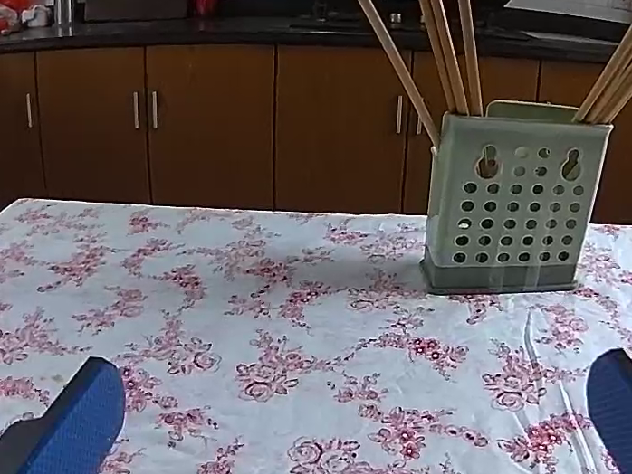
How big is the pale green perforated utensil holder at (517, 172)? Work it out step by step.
Actual size ≈ 15.3 cm
Edge pixels: (508, 292), (525, 102)
Apparent size = √((525 - 508)² + (292 - 102)²) = 191 px
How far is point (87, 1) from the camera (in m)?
1.836
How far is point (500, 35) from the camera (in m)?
1.614
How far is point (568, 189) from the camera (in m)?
0.404
